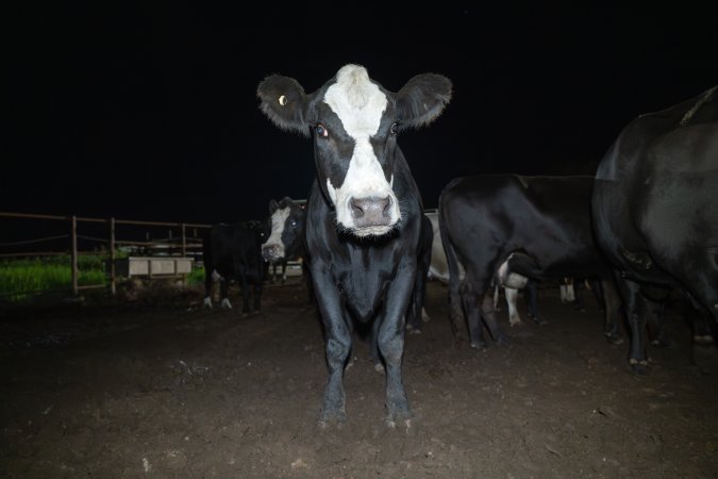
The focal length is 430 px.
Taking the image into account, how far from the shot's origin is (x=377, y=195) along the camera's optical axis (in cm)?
247

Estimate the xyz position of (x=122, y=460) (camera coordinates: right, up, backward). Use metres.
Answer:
(-1.36, -1.27, -2.50)

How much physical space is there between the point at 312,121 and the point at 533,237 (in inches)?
138

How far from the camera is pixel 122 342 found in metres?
5.56

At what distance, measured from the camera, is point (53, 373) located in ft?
13.6

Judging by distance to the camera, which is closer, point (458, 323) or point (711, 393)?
point (711, 393)

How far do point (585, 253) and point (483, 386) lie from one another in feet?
8.95

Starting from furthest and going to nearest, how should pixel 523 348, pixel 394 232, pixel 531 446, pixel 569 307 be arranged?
pixel 569 307, pixel 523 348, pixel 394 232, pixel 531 446

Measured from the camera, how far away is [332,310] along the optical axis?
3.25 metres

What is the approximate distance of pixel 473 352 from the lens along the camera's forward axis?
4898 millimetres

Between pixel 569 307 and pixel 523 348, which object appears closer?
pixel 523 348

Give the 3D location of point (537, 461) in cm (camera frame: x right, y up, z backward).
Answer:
(96, -120, -234)

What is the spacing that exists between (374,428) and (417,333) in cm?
351

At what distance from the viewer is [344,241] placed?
340 centimetres

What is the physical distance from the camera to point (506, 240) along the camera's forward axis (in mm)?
5441

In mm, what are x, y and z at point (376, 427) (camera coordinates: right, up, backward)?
(110, -1215, -2805)

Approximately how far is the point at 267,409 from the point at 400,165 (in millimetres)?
2233

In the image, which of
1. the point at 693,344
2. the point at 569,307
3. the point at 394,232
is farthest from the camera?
the point at 569,307

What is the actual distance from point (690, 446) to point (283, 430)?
2426mm

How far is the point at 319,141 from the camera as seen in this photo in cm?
311

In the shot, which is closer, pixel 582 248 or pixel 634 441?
pixel 634 441

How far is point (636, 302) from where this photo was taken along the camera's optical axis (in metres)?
4.17

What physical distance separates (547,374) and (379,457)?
2210mm
